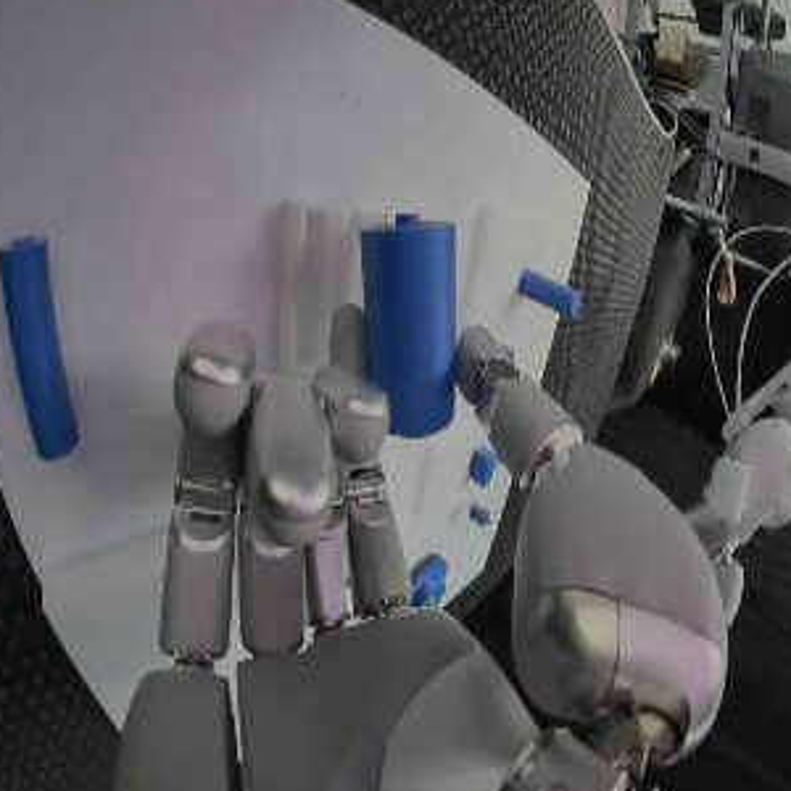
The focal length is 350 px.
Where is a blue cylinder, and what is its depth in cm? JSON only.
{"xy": [410, 264], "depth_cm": 10.3}
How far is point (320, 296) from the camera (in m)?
0.14
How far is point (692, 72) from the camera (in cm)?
83.8
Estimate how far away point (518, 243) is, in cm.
22.6
